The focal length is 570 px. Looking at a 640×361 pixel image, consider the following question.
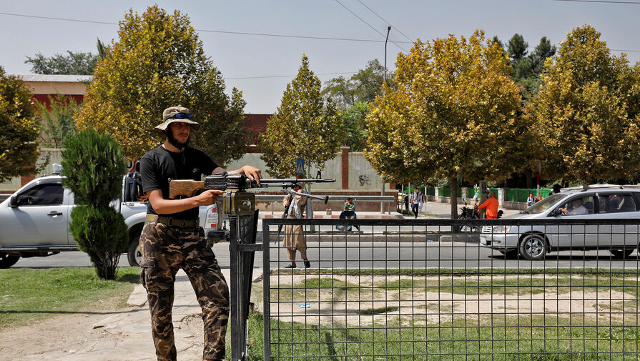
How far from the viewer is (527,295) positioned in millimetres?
8188

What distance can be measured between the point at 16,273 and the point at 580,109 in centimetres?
2810

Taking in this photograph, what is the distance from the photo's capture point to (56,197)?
12078 mm

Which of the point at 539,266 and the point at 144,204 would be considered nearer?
the point at 539,266

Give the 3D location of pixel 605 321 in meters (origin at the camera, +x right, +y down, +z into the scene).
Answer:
(3.10, 1.53, 6.21)

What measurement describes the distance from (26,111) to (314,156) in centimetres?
1340

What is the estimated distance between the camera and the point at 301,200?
1204cm

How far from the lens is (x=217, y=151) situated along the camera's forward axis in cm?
2911

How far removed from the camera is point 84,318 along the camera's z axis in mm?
6898

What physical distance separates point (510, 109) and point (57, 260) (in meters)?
18.1

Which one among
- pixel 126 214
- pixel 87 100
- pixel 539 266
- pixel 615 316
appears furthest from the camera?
pixel 87 100

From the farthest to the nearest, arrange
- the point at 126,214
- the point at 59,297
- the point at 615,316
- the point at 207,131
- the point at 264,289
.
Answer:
the point at 207,131
the point at 126,214
the point at 59,297
the point at 615,316
the point at 264,289

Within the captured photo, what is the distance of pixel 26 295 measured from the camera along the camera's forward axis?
8.34 metres

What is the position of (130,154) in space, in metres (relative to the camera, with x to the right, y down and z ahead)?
(-8.78, -1.23, 26.50)

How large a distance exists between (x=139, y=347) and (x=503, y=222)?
3.52 meters

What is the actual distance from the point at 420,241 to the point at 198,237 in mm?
1724

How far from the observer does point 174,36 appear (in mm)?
26688

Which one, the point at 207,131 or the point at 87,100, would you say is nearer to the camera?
the point at 207,131

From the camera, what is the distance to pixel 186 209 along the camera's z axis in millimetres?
4074

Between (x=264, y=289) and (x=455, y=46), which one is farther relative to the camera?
(x=455, y=46)

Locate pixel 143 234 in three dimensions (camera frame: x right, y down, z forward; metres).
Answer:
(-1.29, 0.39, 4.16)

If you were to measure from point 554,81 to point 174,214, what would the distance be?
3017 centimetres

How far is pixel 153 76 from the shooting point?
84.3ft
